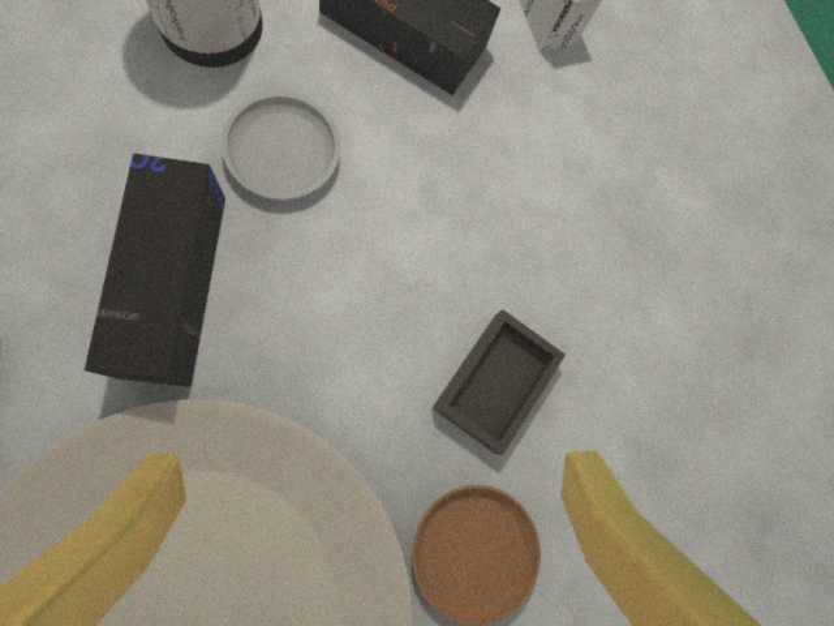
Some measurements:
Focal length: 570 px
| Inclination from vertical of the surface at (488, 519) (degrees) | 90 |
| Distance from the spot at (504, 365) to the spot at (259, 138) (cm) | 21.7 |
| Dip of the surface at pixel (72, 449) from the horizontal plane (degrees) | 21 |
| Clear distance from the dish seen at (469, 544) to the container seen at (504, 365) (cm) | 1.9 |
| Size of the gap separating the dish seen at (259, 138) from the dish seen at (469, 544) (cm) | 20.2 |
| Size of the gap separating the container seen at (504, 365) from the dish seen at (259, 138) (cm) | 13.8 |
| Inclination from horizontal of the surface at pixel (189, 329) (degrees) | 90 |
